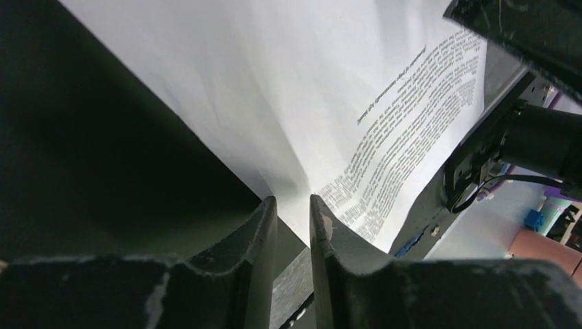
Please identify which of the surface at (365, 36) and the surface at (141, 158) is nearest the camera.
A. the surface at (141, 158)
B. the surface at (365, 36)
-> A. the surface at (141, 158)
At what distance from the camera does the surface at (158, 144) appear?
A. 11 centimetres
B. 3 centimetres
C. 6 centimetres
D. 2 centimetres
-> A. 11 centimetres
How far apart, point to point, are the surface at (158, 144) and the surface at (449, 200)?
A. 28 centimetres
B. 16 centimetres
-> A. 28 centimetres
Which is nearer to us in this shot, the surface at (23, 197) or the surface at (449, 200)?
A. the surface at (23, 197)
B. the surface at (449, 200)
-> A. the surface at (23, 197)
